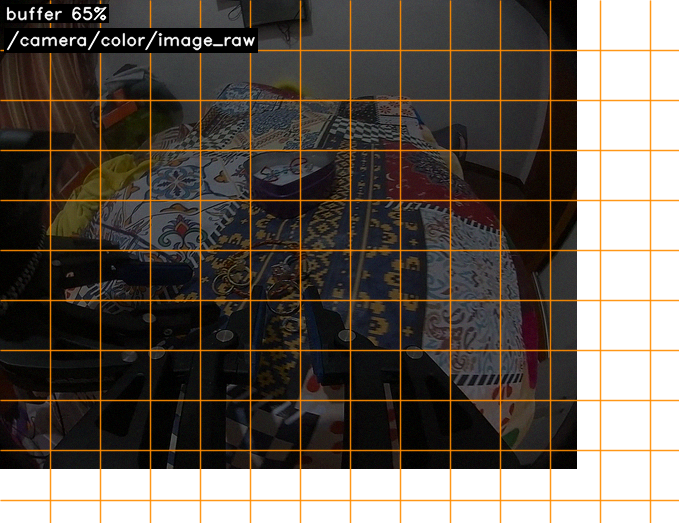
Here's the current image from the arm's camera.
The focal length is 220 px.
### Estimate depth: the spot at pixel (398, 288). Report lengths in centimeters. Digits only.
13.6

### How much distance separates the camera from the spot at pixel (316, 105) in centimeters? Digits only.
69.4

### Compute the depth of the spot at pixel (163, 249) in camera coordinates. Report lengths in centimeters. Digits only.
18.5

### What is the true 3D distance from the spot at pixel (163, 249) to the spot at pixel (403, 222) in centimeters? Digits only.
21.9

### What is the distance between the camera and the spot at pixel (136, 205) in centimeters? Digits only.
21.6

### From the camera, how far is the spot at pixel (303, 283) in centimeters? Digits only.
15.8

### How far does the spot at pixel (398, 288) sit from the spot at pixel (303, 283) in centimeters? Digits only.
6.9

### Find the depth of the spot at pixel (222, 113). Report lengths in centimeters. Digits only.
59.0

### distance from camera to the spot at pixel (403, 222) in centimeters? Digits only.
17.5

